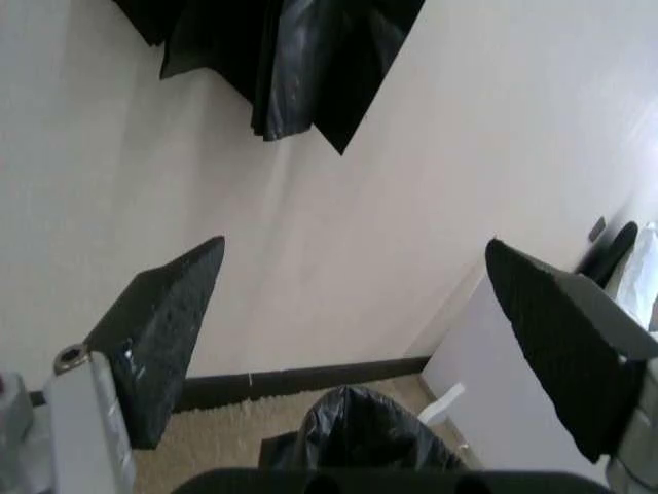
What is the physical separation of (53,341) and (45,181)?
152 millimetres

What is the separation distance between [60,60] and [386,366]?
2.809 feet

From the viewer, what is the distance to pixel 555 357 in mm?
91

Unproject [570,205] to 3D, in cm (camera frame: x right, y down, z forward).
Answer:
(83.9, -11.8, 113.4)

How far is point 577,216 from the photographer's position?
1.235 m

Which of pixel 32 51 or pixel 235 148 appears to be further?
pixel 235 148

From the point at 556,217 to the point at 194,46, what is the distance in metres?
1.242

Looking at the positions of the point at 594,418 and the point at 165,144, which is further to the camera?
the point at 165,144

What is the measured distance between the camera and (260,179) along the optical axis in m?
0.425

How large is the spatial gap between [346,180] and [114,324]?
1.469 feet

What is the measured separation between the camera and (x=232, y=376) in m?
0.585

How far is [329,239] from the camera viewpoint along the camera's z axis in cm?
55.4

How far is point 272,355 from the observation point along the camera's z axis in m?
0.622

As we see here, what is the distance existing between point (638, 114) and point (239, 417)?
1.337m

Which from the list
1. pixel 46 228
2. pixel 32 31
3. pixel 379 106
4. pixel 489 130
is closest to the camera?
pixel 32 31

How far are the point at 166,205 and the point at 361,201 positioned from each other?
29.8 centimetres

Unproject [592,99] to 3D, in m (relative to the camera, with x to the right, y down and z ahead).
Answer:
(0.668, -0.285, 0.825)

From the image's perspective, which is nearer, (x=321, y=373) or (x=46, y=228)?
(x=46, y=228)

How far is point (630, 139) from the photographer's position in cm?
111.0

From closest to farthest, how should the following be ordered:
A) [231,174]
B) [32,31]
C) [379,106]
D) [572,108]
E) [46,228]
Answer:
[32,31]
[46,228]
[231,174]
[379,106]
[572,108]

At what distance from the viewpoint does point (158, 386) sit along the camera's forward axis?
0.084 metres

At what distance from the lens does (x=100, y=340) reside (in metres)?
0.076

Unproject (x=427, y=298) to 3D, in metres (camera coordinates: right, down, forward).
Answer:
(0.271, 0.096, 0.891)
